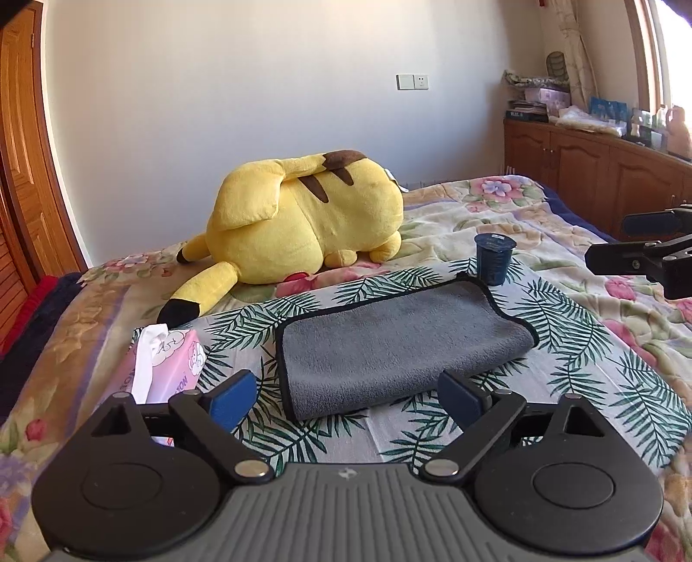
In this picture, how far from the camera is point x=343, y=449? Use cm.
26.6 cm.
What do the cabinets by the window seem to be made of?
They seem to be made of reddish-brown wood.
If I'm looking through this camera, how far away is the folded grey towel at x=402, y=351? Use cm.
35.3 cm.
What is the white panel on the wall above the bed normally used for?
Switching or supplying electricity
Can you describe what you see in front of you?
I see a bed with a floral cover, holding a big yellow plush toy, a grey cloth with black edging on a leaf-patterned sheet, a pink pack of tissues and a dark blue cup, with wooden cabinets by a window behind.
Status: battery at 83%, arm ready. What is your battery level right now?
My battery is at 83%.
